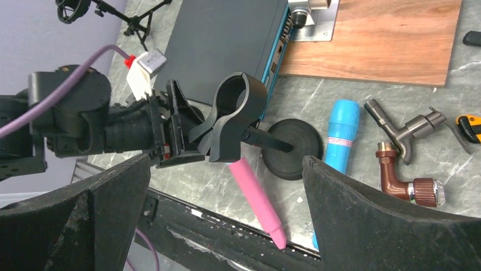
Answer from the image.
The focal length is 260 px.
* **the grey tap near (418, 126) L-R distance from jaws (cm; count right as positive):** +26
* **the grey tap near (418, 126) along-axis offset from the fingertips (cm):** 15
